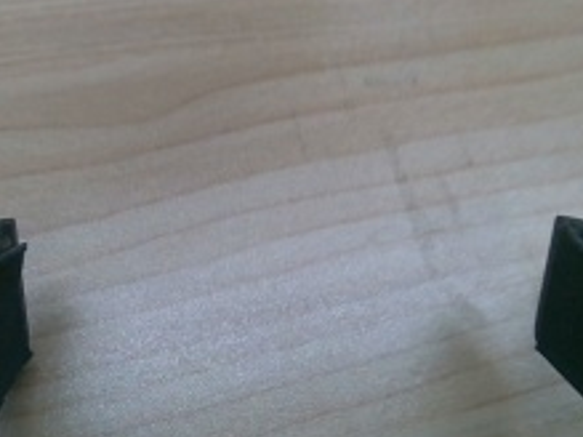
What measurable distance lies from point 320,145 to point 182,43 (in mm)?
39

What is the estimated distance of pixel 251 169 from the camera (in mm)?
117

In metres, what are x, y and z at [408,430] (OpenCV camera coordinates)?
(0.020, 0.036, 0.102)

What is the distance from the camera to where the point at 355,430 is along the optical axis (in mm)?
100

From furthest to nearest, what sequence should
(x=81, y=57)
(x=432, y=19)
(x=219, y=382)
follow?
(x=432, y=19) > (x=81, y=57) > (x=219, y=382)

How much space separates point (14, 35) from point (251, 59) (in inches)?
2.09

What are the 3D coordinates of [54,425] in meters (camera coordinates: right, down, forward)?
(-0.039, 0.034, 0.091)

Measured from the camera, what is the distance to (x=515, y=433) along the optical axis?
0.346 feet

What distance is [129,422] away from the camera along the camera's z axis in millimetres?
94

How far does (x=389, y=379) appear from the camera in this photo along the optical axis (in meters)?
0.105

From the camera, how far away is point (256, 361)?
10.2cm

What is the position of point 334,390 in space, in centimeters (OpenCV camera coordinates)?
(0.7, 3.0, 10.2)

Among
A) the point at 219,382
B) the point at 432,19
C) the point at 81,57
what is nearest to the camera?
the point at 219,382

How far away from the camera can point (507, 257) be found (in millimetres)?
119

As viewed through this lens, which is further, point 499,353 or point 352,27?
point 352,27

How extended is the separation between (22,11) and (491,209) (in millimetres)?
111

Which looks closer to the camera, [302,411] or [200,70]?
[302,411]

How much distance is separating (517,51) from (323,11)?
47 mm

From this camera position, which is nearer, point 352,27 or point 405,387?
point 405,387

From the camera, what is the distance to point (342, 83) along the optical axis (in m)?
0.130

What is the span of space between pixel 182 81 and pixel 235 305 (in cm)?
5.1

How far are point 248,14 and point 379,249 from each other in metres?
0.063

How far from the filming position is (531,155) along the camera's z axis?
0.428ft
